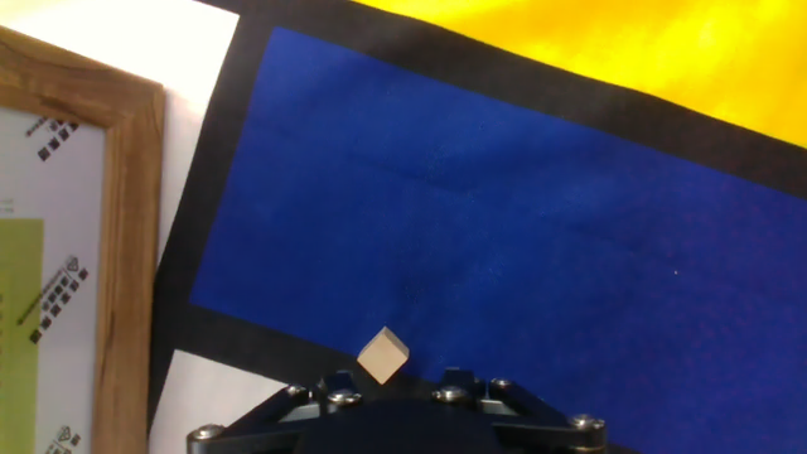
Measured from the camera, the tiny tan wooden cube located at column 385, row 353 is 29.6 cm away.
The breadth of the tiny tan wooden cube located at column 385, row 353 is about 2.3 cm.
